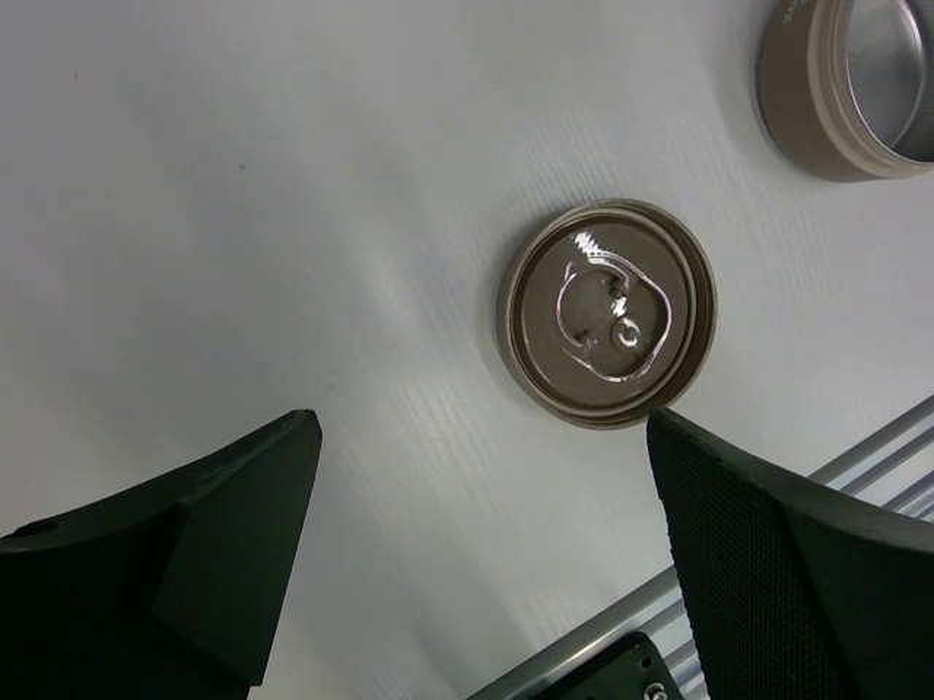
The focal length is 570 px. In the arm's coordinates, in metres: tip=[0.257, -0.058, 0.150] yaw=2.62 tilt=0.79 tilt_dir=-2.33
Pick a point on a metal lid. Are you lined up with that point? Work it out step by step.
Metal lid: pixel (607, 295)
Where the gripper would land, going straight down: (419, 360)
Offset right in the picture ≈ 0.097 m
Offset up in the picture ≈ 0.032 m
Picture right, in the arm's axes = (cos(yaw), sin(yaw)) = (cos(2.62), sin(2.62)) = (-0.867, 0.498)
Picture up, in the arm's axes = (-sin(yaw), cos(yaw)) = (-0.498, -0.867)
Move = offset right · picture right + offset up · picture up = 0.097 · (-0.867, 0.498) + 0.032 · (-0.498, -0.867) = (-0.100, 0.021) m
Goal = tip + move = (0.257, -0.058) + (-0.100, 0.021) = (0.157, -0.037) m
Distance to move = √((-0.100)² + 0.021²) = 0.102 m
Lined up (within 0.02 m)? 0.102 ≥ 0.02, so no
